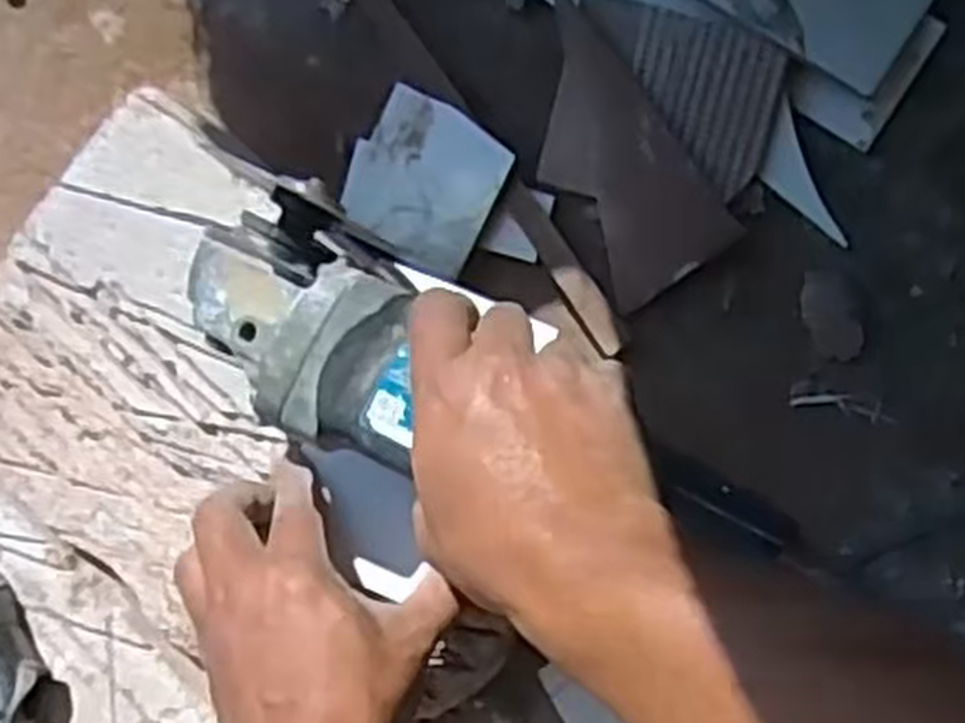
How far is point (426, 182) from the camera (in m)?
0.582
